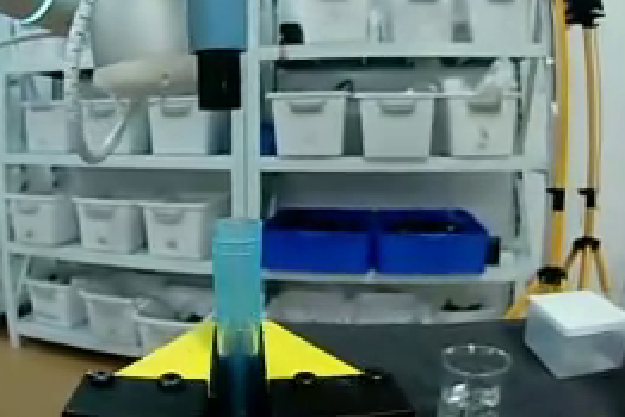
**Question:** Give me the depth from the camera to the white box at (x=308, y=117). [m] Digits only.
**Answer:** 1.79

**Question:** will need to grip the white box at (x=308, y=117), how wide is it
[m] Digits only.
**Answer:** 0.25

